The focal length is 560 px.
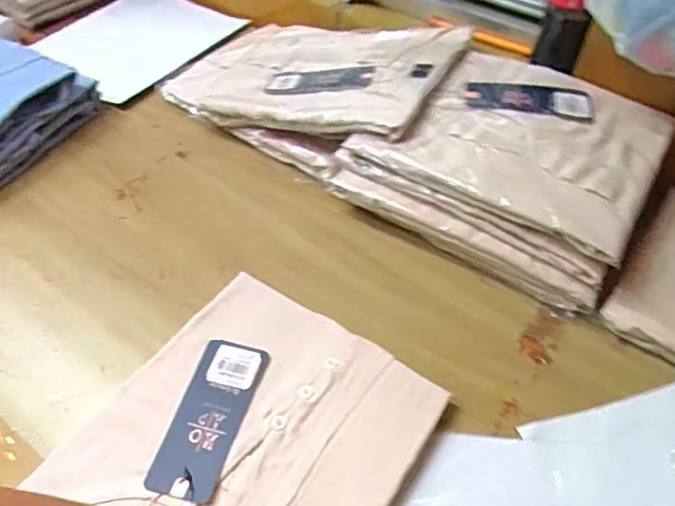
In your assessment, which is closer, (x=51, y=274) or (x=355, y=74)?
(x=51, y=274)

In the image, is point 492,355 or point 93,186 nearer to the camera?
point 492,355

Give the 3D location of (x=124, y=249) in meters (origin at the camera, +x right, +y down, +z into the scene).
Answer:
(-0.206, -0.003, 0.539)

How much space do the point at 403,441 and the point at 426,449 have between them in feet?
0.07

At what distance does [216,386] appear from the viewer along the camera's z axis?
0.42m

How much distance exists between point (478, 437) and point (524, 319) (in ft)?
0.40

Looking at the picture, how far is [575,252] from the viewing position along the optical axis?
46.4 centimetres

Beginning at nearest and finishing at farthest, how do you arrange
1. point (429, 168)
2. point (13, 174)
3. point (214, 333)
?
1. point (214, 333)
2. point (429, 168)
3. point (13, 174)

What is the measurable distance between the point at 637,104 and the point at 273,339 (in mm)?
419

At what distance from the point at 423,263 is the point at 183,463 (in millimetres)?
273

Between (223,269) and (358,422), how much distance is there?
0.644 feet

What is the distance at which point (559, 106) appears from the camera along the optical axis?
0.54 metres

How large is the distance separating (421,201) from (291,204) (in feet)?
0.46

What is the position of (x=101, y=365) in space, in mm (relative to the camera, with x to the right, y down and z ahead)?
(-191, 92, 451)

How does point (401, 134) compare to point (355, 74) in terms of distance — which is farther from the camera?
point (355, 74)

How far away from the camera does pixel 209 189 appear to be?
59.0 cm

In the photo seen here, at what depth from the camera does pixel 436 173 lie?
493mm

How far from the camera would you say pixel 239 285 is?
0.48 meters

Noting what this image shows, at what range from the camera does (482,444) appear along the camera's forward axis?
414 millimetres

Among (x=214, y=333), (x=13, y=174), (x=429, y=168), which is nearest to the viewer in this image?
(x=214, y=333)

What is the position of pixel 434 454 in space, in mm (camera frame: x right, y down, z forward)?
(70, 146, 402)

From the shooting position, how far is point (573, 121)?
1.748ft

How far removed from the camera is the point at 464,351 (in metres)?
0.47
